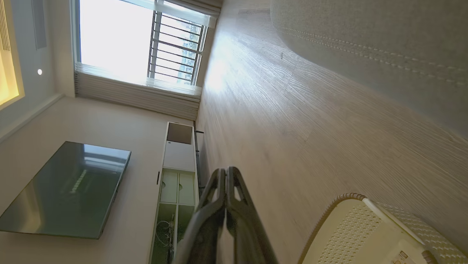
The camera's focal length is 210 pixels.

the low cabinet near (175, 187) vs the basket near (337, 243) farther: low cabinet
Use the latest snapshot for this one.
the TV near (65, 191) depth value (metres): 1.79
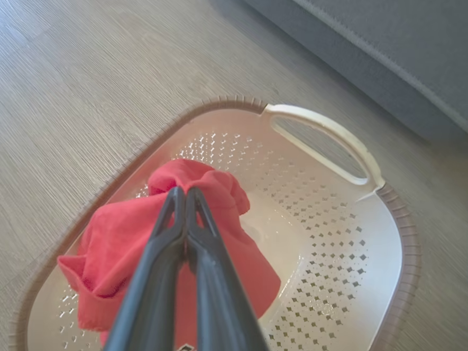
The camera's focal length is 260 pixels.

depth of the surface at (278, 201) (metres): 0.33
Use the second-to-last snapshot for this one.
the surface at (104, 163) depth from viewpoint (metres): 2.24
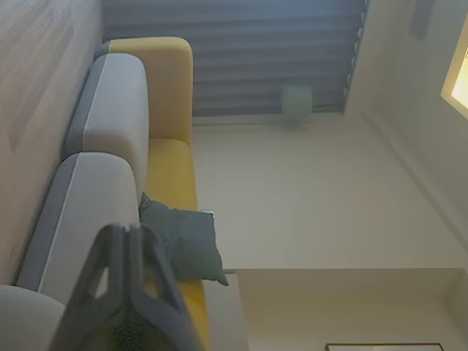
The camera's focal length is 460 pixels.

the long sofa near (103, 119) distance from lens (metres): 2.01
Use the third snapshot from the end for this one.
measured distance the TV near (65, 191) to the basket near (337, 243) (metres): 2.18
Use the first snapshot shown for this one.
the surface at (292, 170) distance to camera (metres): 0.85
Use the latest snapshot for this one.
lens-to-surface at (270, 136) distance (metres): 3.78
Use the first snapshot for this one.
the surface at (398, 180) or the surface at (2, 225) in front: surface at (398, 180)
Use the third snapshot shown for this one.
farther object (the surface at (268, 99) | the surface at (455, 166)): surface at (268, 99)
